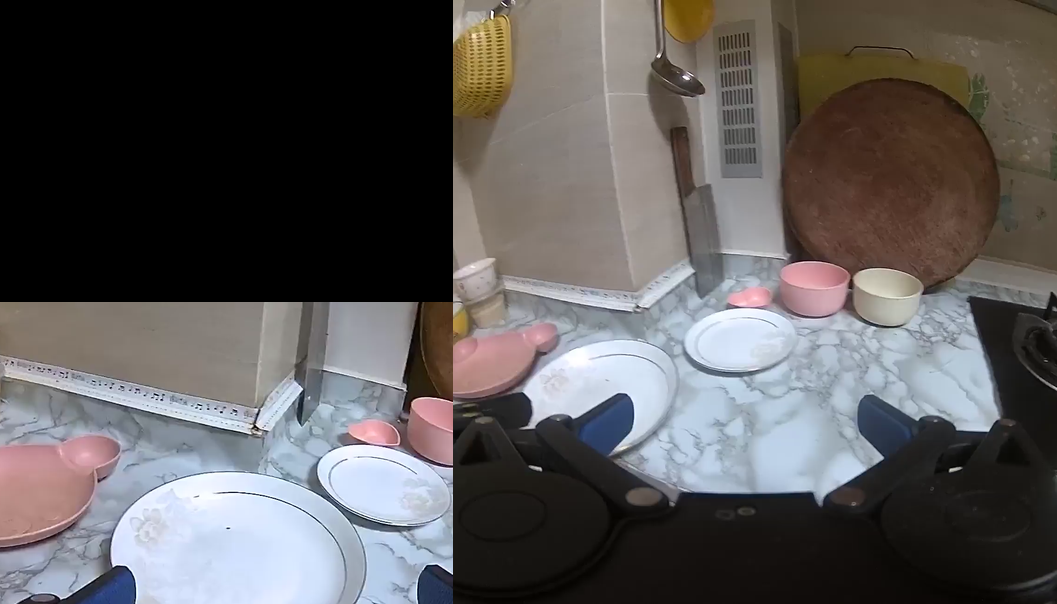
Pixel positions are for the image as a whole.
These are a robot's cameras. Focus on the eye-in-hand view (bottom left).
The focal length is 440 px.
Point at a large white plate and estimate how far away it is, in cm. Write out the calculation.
Pixel: (237, 557)
Opposite edges: (113, 534), (362, 588)
Size in pixels = √((362 - 113)² + (588 - 534)²) = 255 px
Actual size ≈ 20.3 cm
Depth = focal length · actual size / size in pixels = 440 · 20.3 / 255 = 35.0 cm
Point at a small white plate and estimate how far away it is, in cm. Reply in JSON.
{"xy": [383, 484], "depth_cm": 50.2}
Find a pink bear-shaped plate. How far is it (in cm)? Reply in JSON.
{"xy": [9, 496], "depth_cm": 39.2}
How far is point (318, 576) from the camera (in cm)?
36.5
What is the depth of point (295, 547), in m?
0.392
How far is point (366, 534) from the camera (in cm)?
42.6
